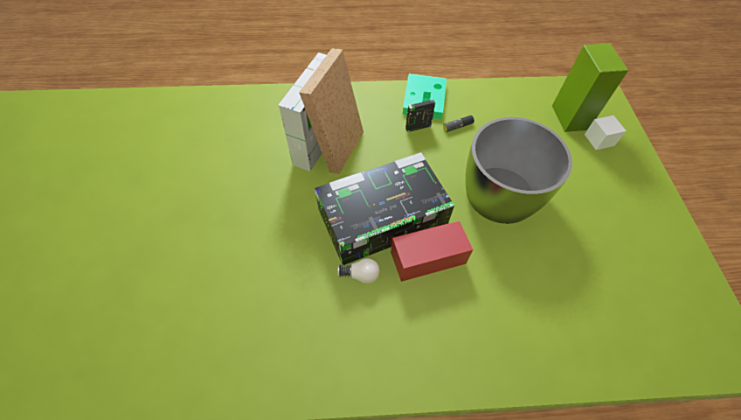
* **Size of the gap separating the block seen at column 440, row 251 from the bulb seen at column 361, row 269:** 2.4 cm
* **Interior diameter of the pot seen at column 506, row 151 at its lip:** 11.6 cm
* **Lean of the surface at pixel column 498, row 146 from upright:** 8°
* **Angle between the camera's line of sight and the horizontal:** 58°
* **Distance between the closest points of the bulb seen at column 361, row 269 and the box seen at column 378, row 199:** 0.4 cm
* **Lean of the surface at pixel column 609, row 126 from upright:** 90°
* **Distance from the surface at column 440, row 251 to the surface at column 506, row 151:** 20.0 cm
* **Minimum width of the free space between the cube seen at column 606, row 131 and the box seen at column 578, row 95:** 0.6 cm
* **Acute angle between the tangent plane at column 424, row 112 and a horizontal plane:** 90°
